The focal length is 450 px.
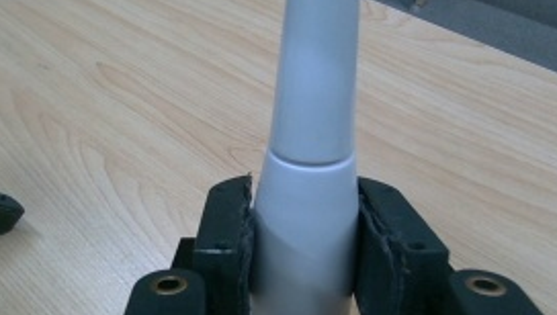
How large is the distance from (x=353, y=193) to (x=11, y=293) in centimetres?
19.8

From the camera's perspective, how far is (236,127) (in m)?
0.276

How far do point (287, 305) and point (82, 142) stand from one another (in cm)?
21.7

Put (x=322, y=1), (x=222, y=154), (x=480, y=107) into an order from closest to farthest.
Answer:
(x=322, y=1)
(x=222, y=154)
(x=480, y=107)

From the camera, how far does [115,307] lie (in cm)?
20.5

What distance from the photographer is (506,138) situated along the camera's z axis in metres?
0.276

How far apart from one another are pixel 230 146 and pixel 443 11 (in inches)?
49.41

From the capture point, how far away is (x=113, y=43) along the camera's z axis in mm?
324

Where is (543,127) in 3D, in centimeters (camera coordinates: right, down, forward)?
(16.4, -1.8, 28.3)

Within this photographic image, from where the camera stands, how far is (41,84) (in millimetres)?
297

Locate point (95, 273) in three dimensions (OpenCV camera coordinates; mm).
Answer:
(-92, 58, 216)

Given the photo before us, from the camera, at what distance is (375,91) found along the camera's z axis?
299 mm

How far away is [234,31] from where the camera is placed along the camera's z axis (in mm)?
334

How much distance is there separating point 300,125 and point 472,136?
0.227 meters

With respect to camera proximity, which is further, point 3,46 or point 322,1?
point 3,46

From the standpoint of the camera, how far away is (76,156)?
260 mm

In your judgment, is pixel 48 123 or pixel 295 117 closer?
pixel 295 117

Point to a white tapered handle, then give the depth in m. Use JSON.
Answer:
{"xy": [310, 115], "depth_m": 0.080}
